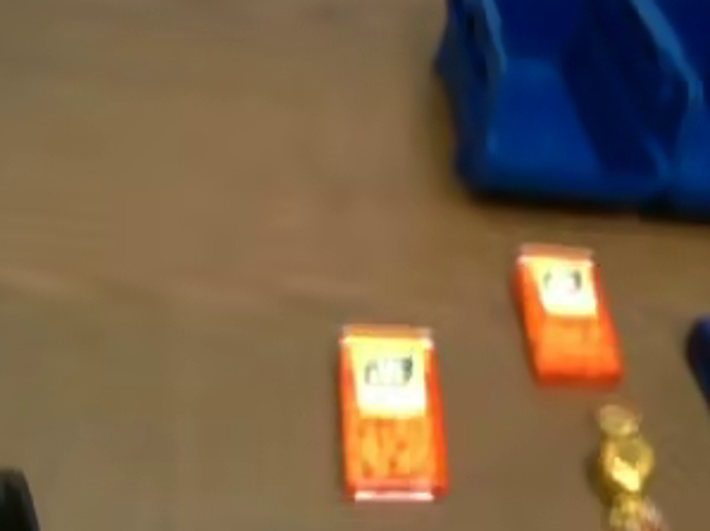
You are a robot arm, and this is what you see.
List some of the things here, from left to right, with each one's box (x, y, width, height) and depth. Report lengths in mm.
1. orange snack packet: [338, 326, 110, 176]; 368 mm
2. orange snack packet: [517, 245, 105, 143]; 433 mm

